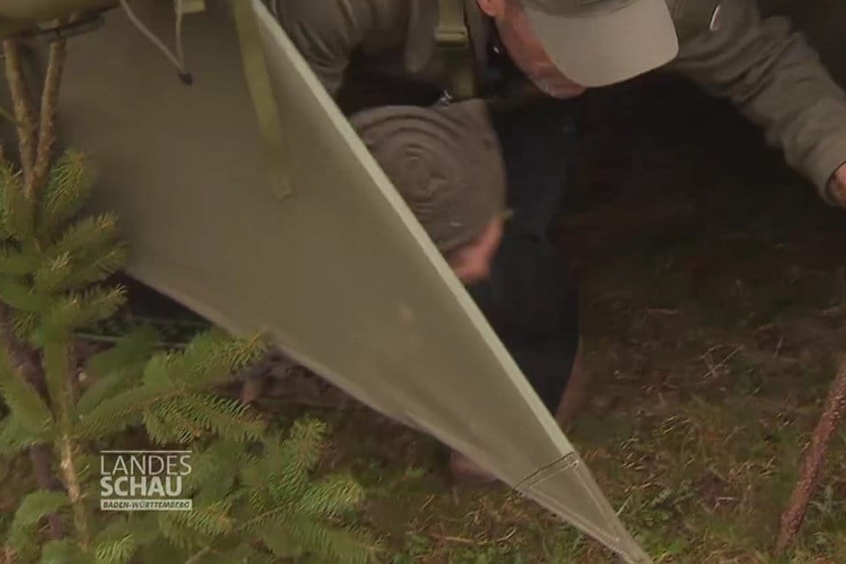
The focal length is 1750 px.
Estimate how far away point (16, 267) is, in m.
1.976
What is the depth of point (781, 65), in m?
2.336
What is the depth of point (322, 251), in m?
1.968
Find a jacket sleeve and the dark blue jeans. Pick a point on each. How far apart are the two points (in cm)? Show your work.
Jacket sleeve: at (758, 65), depth ≈ 233.9 cm
Dark blue jeans: at (530, 251), depth ≈ 253.1 cm
Gap in the image plane ≈ 40.7 cm
Depth gap = 253.1 - 233.9 = 19.2 cm
Distance = sqrt(gap in the image plane^2 + depth gap^2) = sqrt(40.7^2 + 19.2^2) = 45.0 cm
